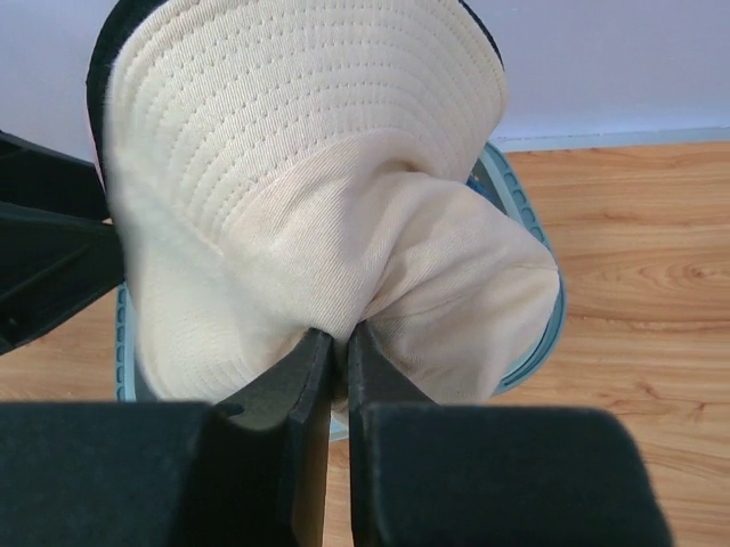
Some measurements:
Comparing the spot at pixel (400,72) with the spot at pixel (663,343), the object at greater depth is the spot at pixel (663,343).
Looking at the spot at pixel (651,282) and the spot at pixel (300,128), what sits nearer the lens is the spot at pixel (300,128).
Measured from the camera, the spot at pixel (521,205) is 0.307m away.
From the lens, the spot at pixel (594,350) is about 0.403m away.
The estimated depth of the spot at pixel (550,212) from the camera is 0.468m.
